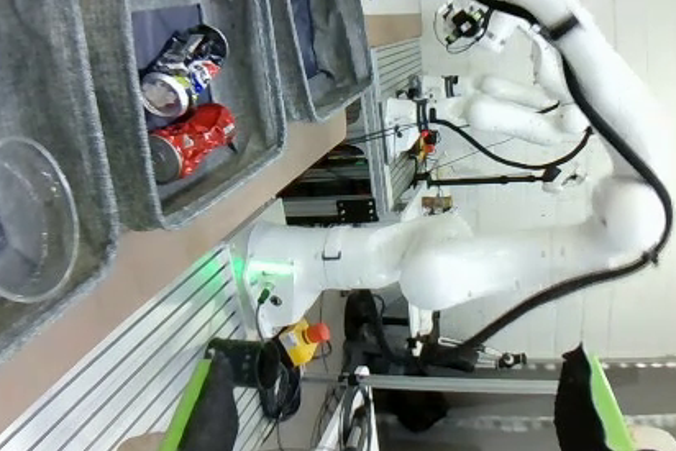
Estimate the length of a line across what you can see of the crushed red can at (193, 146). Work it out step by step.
Real span: about 4.4 cm
Endpoints: (180, 122), (201, 161)
Span in the image = sqrt((201 - 180)^2 + (161 - 122)^2) = 44 px
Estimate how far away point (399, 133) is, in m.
2.195
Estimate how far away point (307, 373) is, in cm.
133.4
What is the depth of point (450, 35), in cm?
191.4
